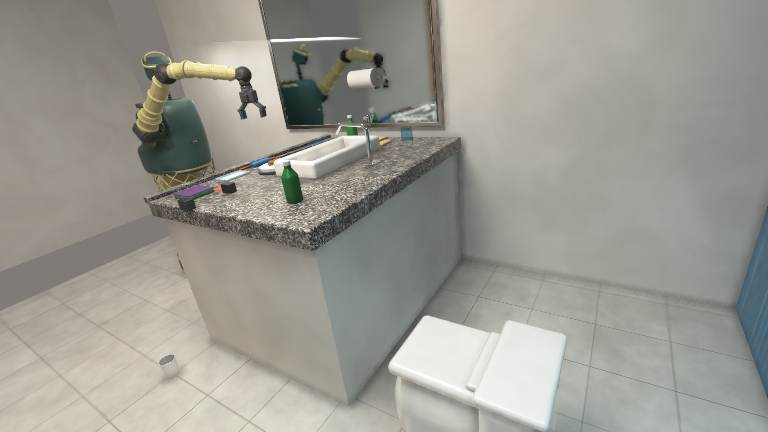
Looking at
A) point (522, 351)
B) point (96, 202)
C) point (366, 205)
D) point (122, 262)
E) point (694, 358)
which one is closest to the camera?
point (522, 351)

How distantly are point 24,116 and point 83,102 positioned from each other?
494 mm

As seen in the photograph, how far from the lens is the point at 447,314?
2028 mm

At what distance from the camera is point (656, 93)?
5.383 feet

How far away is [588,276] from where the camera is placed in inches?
83.95

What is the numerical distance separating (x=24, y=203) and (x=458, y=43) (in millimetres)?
4125

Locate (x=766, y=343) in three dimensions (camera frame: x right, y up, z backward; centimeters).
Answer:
(151.4, -50.5, -143.3)

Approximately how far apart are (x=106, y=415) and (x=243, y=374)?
0.609 metres

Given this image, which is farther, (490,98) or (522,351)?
(490,98)

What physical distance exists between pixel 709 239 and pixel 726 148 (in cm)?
44.6

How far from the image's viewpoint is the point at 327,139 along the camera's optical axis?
8.789ft

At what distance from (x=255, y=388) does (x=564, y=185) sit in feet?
6.246

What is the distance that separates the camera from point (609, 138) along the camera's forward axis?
5.921 feet

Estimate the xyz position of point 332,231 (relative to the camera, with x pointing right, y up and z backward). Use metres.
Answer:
(-0.182, -0.055, -1.280)

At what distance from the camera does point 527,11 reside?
5.828 feet

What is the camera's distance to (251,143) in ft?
10.731

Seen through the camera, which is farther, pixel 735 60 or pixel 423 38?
pixel 423 38

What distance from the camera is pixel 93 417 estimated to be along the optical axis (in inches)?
65.61

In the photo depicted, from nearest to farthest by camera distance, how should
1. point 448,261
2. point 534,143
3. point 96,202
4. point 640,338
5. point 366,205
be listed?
point 366,205
point 640,338
point 534,143
point 448,261
point 96,202

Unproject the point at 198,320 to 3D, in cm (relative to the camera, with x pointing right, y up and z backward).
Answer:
(-115.6, -65.1, -225.8)

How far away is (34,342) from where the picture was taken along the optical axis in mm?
2254

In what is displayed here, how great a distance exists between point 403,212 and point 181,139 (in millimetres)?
1706

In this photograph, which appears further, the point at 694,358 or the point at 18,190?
the point at 18,190
